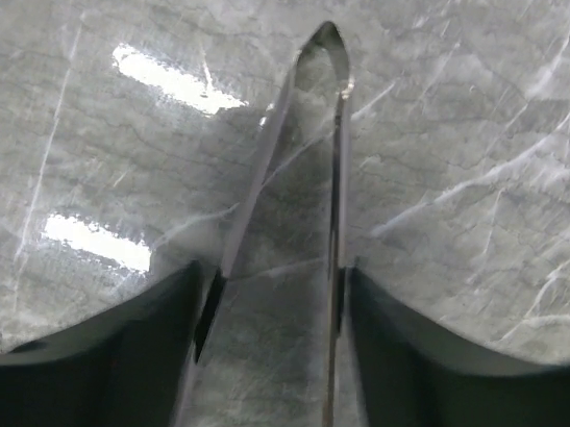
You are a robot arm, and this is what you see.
distance camera the spot at pixel (490,16)
I need it in cm. Round it. Say it as you would aloud. -> fifteen centimetres
What depth does the camera see the spot at pixel (395,19) at? I need it in cm. Round it. Say it as you would aloud. -> fifteen centimetres
what is distance of the spot at pixel (205,175) to the camera
I need it in cm. Round it. Say it as you would aloud. -> fifteen centimetres
The spot at pixel (353,262) or the spot at pixel (73,85): which one is nearer the camera? -> the spot at pixel (73,85)
Between the spot at pixel (73,85) and the spot at pixel (205,175), how far is it? I need it in cm. Round it. Say it as you would aloud. -> five centimetres
Is it more than 20 centimetres from the camera to the spot at pixel (326,53)? -> no
I want to know how far the spot at pixel (207,54) is from the camera. I need it in cm. Round it. Say it as you would aloud. -> fourteen centimetres
